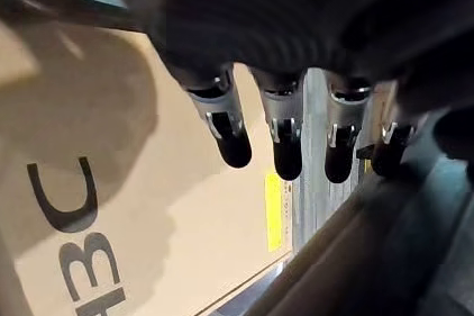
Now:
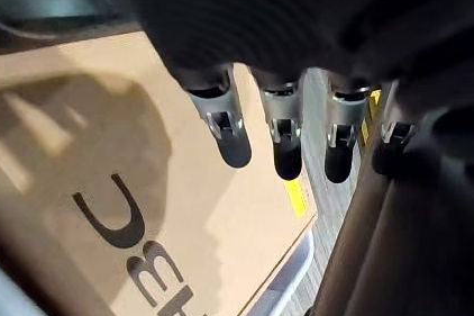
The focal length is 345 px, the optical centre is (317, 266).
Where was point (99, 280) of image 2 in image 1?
[22, 256]
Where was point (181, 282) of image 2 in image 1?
[116, 283]
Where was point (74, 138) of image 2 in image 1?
[53, 110]
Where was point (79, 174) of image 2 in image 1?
[43, 146]
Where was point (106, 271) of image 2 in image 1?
[33, 249]
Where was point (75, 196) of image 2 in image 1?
[30, 166]
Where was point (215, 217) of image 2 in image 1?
[177, 229]
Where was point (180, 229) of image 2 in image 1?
[134, 230]
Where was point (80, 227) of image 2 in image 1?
[22, 197]
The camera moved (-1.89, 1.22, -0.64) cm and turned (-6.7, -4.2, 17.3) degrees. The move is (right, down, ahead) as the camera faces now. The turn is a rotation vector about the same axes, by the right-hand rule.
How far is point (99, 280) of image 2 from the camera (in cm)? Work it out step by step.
In image 1: (22, 256)
Lens distortion: small
Corrected for the turn = (22, 256) rotated by (6.7, 4.2, -17.3) degrees = (68, 297)
Disparity in x = 68 - 99 = -31 px
Pixels from centre = 68 - 317 = -249 px
Depth = (focal length * move right - pixels from centre * move ahead) / disparity = (345 * (-1.89) - (-249) * (-0.64)) / (-31) = (-652.05 - 159.36) / (-31) = -811.41 / (-31) = 26.2 cm
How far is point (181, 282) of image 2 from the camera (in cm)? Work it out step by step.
In image 1: (116, 283)
Lens distortion: small
Corrected for the turn = (116, 283) rotated by (6.7, 4.2, -17.3) degrees = (157, 296)
Disparity in x = 157 - 181 = -24 px
Pixels from centre = 157 - 317 = -160 px
Depth = (focal length * move right - pixels from centre * move ahead) / disparity = (345 * (-1.89) - (-160) * (-0.64)) / (-24) = (-652.05 - 102.4) / (-24) = -754.45 / (-24) = 31.4 cm
